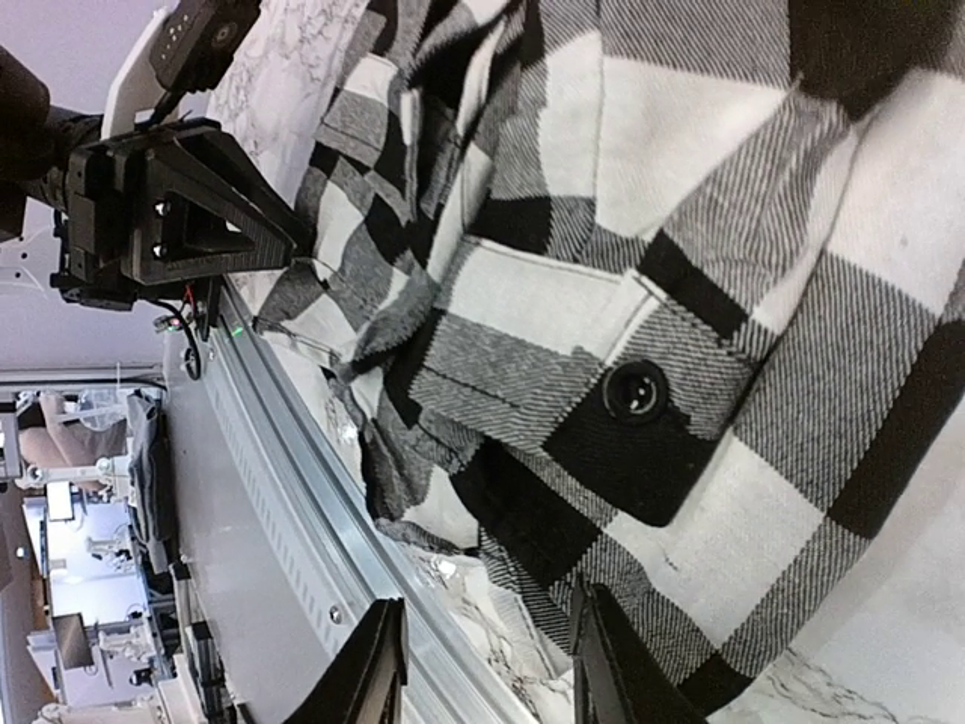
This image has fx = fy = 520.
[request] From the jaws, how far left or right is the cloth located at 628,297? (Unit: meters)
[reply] 0.029 to the right
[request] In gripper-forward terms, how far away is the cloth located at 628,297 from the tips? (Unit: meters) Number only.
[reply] 0.028
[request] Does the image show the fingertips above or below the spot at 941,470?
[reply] below
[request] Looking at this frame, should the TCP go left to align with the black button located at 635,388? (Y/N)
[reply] N
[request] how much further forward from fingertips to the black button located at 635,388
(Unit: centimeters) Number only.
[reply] 1.9
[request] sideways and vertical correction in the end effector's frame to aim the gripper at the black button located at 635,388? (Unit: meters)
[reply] 0.030 to the right, then 0.042 up
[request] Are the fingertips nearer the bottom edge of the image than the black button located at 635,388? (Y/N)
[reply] Y
